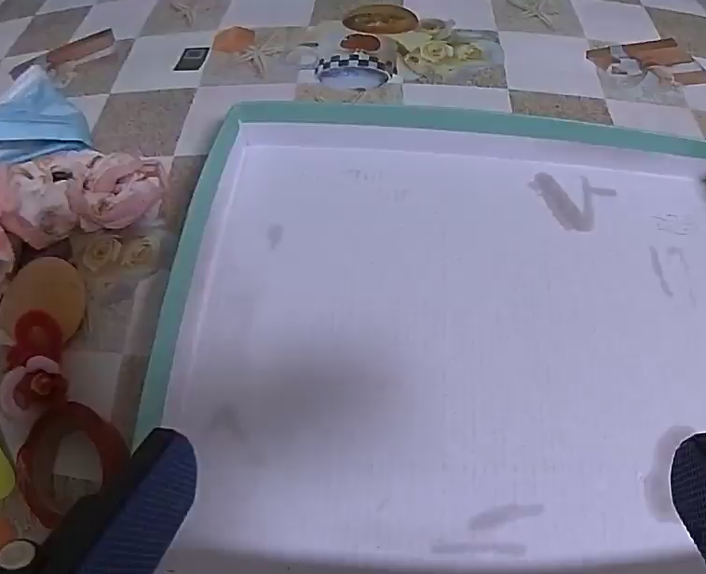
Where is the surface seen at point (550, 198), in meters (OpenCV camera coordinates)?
(0.105, -0.047, 0.290)

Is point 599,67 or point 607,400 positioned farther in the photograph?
point 599,67

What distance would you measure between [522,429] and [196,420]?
0.14 meters

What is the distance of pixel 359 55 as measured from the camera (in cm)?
35.9

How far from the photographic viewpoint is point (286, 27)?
37.8 cm

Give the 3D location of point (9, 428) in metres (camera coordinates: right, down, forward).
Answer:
(-0.170, 0.069, 0.239)

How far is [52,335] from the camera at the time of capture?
0.797 feet

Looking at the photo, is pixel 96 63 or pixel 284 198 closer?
pixel 284 198

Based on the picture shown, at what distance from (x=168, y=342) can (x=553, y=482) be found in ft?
0.56

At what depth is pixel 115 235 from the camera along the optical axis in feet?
0.96

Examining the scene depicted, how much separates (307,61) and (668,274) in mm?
258

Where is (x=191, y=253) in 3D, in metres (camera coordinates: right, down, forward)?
(-0.075, -0.015, 0.258)

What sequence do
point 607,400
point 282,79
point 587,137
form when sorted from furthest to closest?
point 282,79 → point 587,137 → point 607,400

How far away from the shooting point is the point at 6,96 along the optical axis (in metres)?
0.30

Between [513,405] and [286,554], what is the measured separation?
11.4 centimetres

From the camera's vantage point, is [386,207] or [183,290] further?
[386,207]

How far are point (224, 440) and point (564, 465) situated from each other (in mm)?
143

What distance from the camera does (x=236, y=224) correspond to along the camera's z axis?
0.29 meters

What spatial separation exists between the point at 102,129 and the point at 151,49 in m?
0.08

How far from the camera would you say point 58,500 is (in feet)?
0.73

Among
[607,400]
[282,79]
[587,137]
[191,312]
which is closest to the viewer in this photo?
[607,400]

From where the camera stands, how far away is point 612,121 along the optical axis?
32.5 centimetres

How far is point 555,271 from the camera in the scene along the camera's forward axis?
26.8cm
